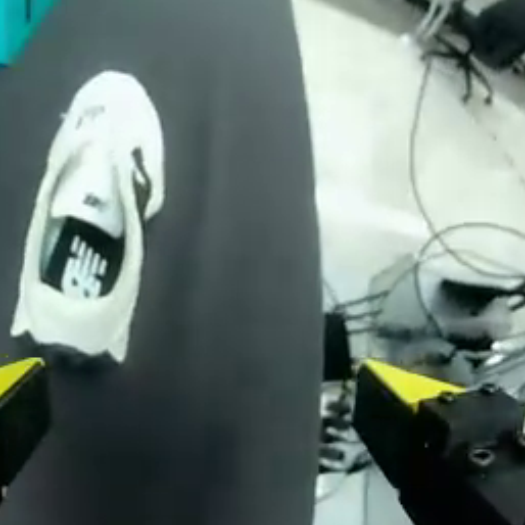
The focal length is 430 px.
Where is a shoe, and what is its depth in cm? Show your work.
Pixel: (103, 184)
Endpoints: (38, 198), (143, 224)
Size in the image = sqrt((143 - 38)**2 + (224 - 198)**2) = 108 px
Actual size ~ 8.0 cm
Depth = focal length * actual size / size in the image = 430 * 8.0 / 108 = 31.9 cm
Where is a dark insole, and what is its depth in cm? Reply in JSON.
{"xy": [84, 264], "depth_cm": 32.4}
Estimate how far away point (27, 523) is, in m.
0.237
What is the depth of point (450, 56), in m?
2.469
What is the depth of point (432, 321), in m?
0.973
